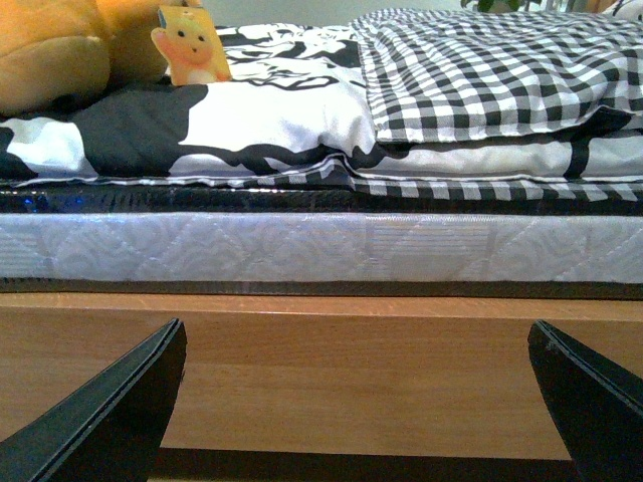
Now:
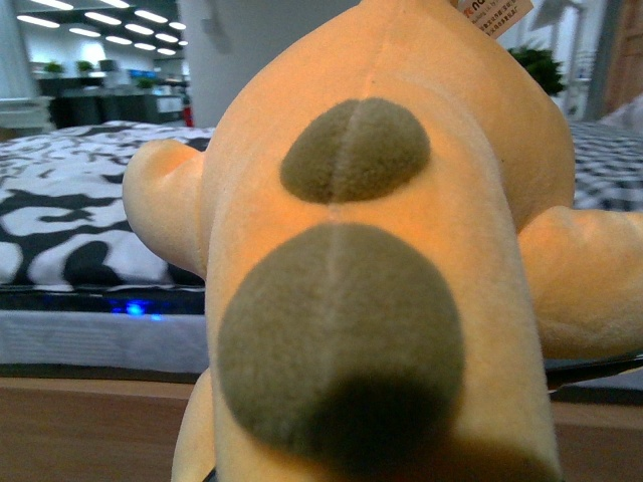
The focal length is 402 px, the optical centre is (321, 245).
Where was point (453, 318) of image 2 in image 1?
out of view
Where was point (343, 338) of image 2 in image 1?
out of view
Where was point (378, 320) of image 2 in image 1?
out of view
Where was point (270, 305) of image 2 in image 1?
out of view
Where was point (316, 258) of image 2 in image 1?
out of view
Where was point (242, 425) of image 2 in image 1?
out of view
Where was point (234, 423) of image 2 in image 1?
out of view
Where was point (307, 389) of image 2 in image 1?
out of view
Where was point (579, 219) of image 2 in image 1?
out of view
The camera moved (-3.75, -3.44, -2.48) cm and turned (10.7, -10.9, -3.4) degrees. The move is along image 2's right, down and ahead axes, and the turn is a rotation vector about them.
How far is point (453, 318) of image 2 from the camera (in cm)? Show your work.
Same point in image 1: out of view, so can't triangulate
Depth ≈ 7.3 cm
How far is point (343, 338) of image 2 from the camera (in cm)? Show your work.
Same point in image 1: out of view, so can't triangulate
Depth ≈ 7.0 cm
